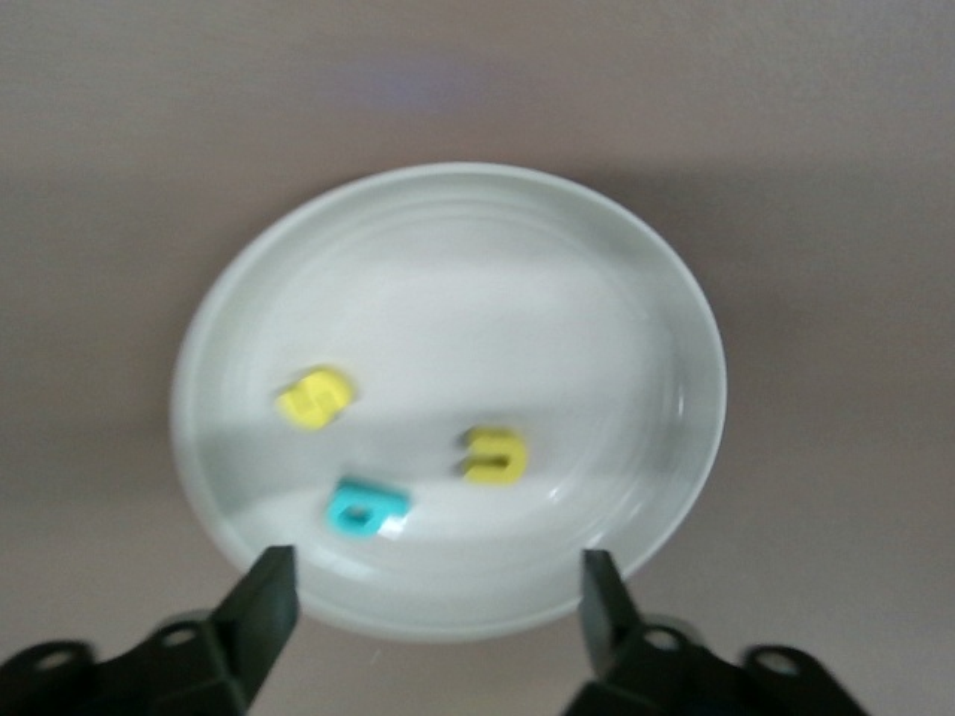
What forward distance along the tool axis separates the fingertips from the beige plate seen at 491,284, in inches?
2.3 inches
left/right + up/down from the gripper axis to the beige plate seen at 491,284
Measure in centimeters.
right 1.5 centimeters, then up 8.1 centimeters
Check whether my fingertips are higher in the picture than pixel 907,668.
yes
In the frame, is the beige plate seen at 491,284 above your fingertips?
yes
